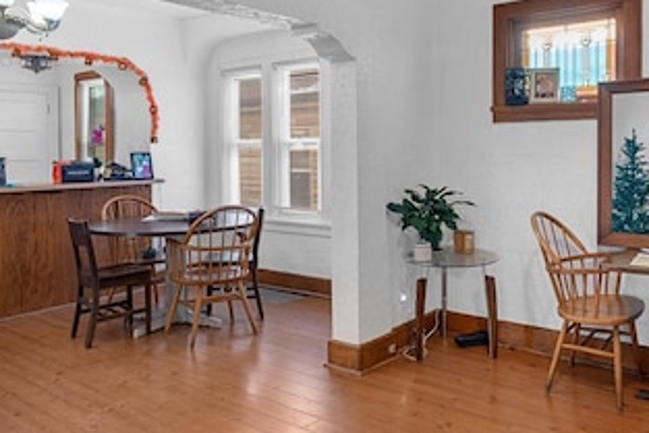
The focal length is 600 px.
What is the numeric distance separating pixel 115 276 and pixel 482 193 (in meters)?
2.68

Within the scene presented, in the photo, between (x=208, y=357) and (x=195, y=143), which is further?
(x=195, y=143)

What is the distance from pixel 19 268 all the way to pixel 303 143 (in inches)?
101

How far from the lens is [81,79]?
254 inches

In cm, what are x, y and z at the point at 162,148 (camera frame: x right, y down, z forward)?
(-159, -72, 629)

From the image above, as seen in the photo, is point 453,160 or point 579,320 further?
point 453,160

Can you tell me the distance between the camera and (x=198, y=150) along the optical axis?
6.63 m

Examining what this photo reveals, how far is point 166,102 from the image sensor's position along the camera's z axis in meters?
6.26

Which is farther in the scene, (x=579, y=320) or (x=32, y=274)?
(x=32, y=274)

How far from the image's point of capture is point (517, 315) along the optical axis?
13.1 ft

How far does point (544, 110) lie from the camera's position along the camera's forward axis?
144 inches

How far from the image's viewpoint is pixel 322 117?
5.64 meters

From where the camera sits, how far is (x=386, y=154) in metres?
3.84

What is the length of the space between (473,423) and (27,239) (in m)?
4.00

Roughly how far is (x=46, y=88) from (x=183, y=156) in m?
1.49

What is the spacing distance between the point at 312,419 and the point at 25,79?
15.5 ft

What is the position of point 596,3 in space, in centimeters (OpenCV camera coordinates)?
(167, -131, 338)

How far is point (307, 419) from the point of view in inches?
125

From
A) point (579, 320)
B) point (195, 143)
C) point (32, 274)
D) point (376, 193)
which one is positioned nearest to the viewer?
point (579, 320)

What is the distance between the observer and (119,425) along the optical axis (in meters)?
3.23

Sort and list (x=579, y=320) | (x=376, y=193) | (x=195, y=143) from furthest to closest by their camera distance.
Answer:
1. (x=195, y=143)
2. (x=376, y=193)
3. (x=579, y=320)

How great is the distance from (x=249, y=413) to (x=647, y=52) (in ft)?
9.73

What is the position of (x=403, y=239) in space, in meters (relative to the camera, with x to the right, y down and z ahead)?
(0.55, 0.14, 4.03)
